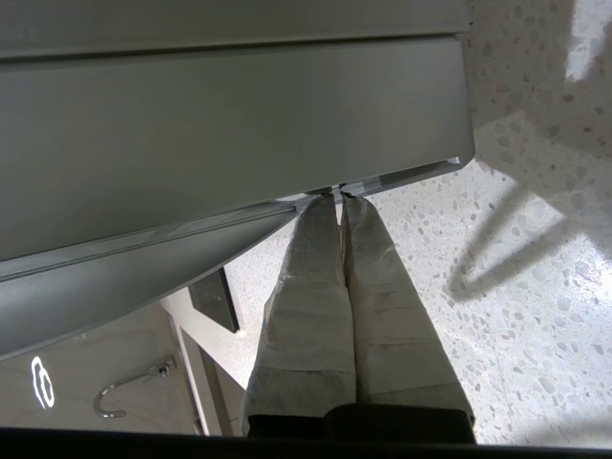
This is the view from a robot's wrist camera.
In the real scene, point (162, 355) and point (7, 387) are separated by 57 centimetres, point to point.
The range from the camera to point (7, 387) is 152 centimetres.
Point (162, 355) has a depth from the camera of 173 centimetres.
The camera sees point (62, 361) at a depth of 160 centimetres.
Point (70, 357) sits 162 centimetres from the camera.
